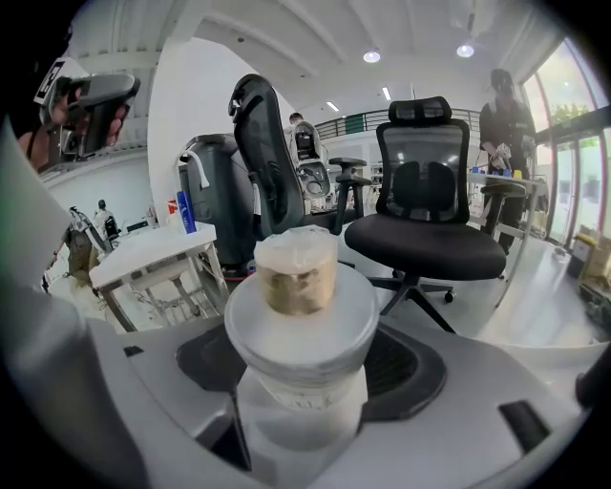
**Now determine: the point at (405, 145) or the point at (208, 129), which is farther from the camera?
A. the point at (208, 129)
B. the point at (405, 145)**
A. the point at (208, 129)

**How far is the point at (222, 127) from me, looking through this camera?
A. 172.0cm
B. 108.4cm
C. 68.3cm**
A. 172.0cm

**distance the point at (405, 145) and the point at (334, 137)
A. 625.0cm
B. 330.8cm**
A. 625.0cm

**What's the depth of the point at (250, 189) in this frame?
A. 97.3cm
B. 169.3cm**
A. 97.3cm

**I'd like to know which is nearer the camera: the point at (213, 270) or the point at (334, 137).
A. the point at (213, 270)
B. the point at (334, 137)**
A. the point at (213, 270)

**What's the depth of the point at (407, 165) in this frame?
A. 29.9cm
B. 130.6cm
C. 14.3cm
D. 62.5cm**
D. 62.5cm

